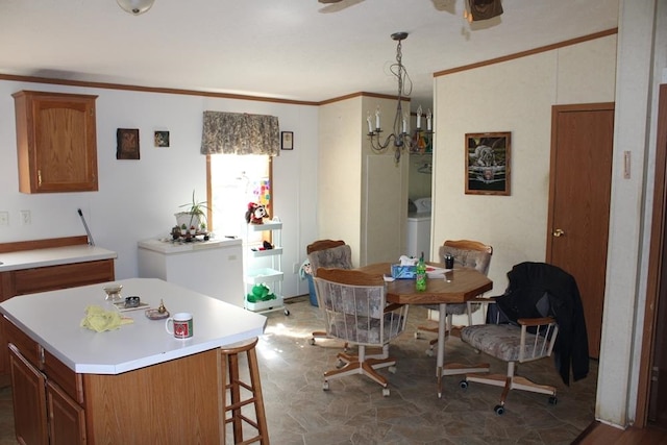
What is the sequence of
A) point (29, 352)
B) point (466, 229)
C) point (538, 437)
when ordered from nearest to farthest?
point (29, 352) < point (538, 437) < point (466, 229)

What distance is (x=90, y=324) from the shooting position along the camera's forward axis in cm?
232

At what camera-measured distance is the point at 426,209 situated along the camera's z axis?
23.5 ft

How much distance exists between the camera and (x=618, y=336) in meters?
2.84

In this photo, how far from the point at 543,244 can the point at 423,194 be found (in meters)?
3.48

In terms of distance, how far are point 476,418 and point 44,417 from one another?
2411 mm

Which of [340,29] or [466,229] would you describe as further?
[466,229]

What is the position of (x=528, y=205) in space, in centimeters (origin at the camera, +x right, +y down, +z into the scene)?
(161, -14, 430)

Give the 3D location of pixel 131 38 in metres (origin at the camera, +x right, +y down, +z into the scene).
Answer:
(-1.29, -1.18, 3.33)

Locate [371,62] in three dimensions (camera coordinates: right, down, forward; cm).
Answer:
(31, -129, 420)

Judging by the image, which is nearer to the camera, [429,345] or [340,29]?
[340,29]

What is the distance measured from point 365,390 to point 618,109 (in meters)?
2.39

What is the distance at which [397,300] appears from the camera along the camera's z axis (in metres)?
3.43

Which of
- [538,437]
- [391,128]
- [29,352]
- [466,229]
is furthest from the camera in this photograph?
[391,128]

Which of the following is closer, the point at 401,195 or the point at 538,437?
the point at 538,437

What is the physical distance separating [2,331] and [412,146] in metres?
3.23

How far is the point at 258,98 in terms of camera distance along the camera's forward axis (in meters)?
5.85

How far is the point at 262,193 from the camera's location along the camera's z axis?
600cm

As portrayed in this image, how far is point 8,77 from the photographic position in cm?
430

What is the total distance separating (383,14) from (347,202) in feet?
10.4

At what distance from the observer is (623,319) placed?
111 inches

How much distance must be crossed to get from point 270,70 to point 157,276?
2.16m

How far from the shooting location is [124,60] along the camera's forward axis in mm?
3963
